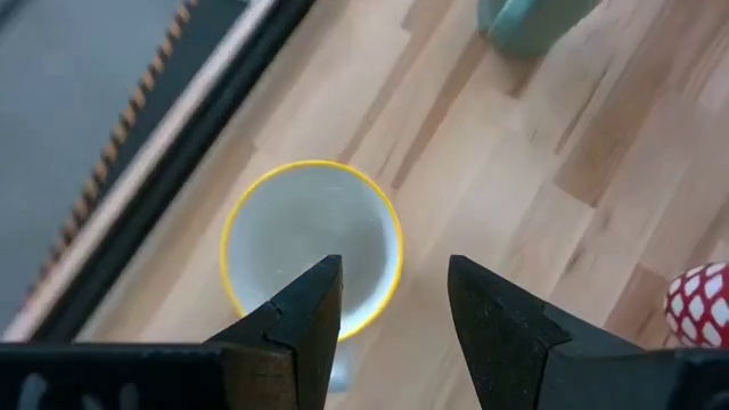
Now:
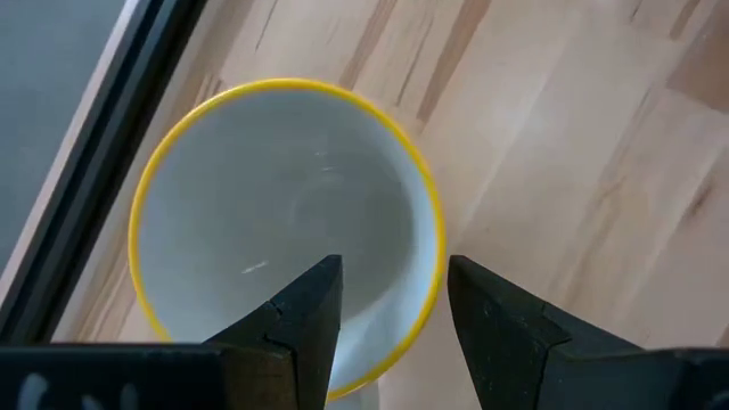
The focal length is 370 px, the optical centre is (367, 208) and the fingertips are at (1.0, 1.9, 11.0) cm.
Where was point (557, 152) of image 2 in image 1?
[483, 219]
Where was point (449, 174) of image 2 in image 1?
[411, 226]
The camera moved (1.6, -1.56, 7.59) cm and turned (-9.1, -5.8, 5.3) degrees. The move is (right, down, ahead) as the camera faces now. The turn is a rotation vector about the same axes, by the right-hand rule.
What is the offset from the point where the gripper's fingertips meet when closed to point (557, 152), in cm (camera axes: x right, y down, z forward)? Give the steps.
Match in image 1: (483, 219)
Lens distortion: small
With the camera's turn undone = (483, 219) rotated by (9.1, 5.8, -5.3) degrees = (525, 146)
Disparity in x = 525 - 557 = -32 px
Pixels from centre = 525 - 367 = 158 px
Depth = (focal length × move right - pixels from centre × move ahead) / disparity = (370 × 1.6 - 158 × 7.59) / (-32) = (592 - 1199.22) / (-32) = -607.22 / (-32) = 19.0 cm
Right of the camera = (x - centre x) × depth / focal length = (557 - 367) × 19.0 / 370 = 9.8 cm
Down from the camera = (y - centre y) × depth / focal length = (152 - 208) × 19.0 / 370 = -2.9 cm
From the fingertips = (right, down, depth) - fingertips = (9.8, -2.9, 19.0) - (1.0, 1.9, 11.0) = (8.8, -4.8, 8.0) cm
Would the fingertips close on that exact spot? no
